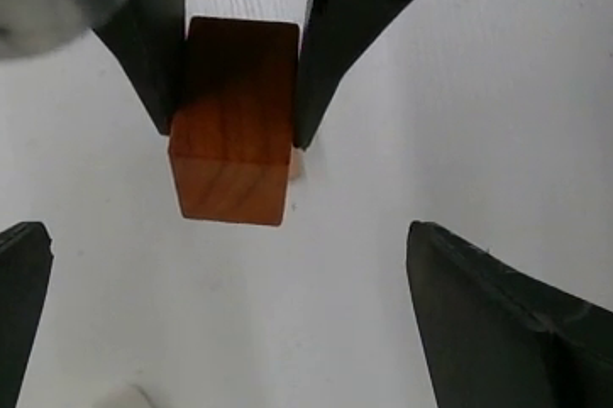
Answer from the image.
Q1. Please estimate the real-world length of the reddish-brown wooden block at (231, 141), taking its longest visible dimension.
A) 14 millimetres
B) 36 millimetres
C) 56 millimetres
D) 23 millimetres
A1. C) 56 millimetres

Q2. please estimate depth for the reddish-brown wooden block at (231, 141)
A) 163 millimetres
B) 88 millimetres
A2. A) 163 millimetres

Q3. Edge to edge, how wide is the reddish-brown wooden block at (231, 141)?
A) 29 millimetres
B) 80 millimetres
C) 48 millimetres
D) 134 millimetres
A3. A) 29 millimetres

